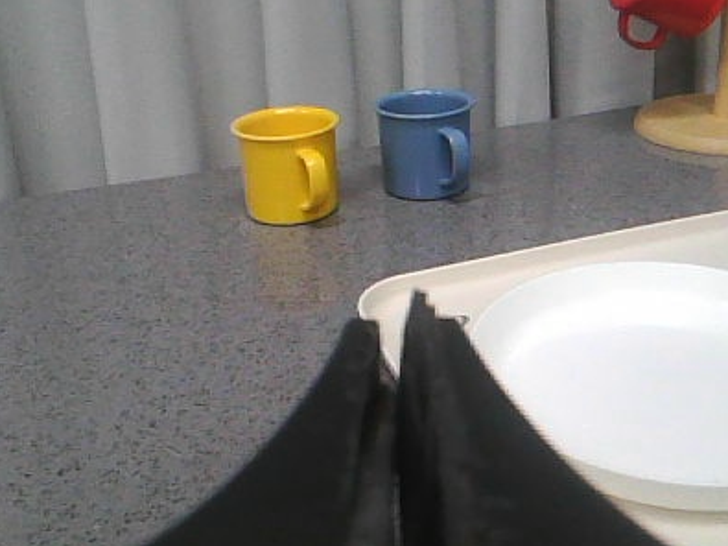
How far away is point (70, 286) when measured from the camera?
584 millimetres

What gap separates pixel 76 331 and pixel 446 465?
476mm

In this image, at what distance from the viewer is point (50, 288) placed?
58.3 cm

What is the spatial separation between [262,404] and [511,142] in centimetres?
43.1

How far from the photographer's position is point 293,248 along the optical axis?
2.012 ft

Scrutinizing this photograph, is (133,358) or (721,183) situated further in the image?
(721,183)

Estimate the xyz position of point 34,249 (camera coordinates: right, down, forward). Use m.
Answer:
(-0.229, -0.017, 0.644)

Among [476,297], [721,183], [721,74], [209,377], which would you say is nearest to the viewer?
[209,377]

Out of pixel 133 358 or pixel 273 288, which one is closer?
pixel 133 358

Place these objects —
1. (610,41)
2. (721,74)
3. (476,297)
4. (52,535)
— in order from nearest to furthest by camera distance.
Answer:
(52,535), (476,297), (721,74), (610,41)

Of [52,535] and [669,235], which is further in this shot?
[669,235]

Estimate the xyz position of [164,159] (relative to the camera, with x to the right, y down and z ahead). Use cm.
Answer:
(-16.7, -9.5, 76.1)

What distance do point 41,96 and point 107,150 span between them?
2.57 inches

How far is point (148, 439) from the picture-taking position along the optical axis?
42.9 cm

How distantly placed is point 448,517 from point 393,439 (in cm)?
3.0

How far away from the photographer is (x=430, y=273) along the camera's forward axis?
536 millimetres

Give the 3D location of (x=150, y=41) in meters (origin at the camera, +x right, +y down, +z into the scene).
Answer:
(-0.171, -0.185, 0.717)

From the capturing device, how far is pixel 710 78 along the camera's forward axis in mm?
884

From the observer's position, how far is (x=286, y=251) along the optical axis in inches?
23.92

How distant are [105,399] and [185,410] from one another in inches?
1.75

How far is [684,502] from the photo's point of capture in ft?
1.143

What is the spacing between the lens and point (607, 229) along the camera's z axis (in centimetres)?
60.7

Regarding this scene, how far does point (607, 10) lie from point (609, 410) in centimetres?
52.2
